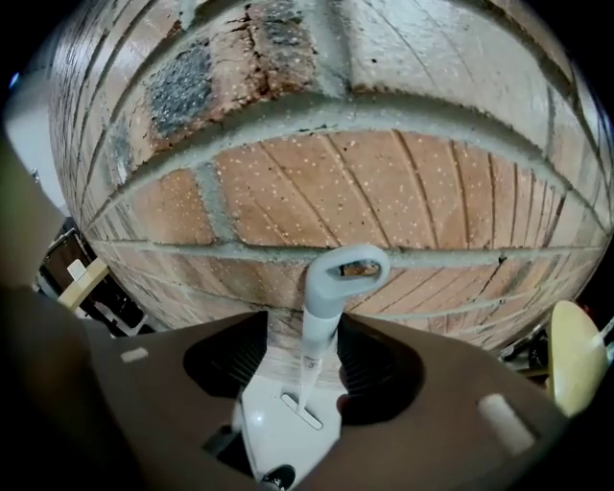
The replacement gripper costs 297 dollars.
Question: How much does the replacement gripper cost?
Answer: The replacement gripper costs 297 dollars.

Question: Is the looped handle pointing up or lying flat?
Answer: Pointing up

Question: What's the camera depth reading for the spot at pixel x=321, y=326?
Answer: 7.7cm

Question: what is distance of pixel x=188, y=239 to the camera
Answer: 7.7cm

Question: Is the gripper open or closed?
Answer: The gripper looks partly closed, with its jaws on either side of a pale handle.

Question: Not the pixel distance, the real one: how far is the brick wall at pixel x=384, y=182 from pixel x=289, y=254?
Answer: 5.1cm

Question: Between pixel x=288, y=348 and the brick wall at pixel x=384, y=182, which is at greater depth?
Answer: pixel x=288, y=348

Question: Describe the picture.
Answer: A fisheye view shows a gripper's dark jaws around a pale tool with a looped handle, in front of a reddish brick surface with grey mortar.

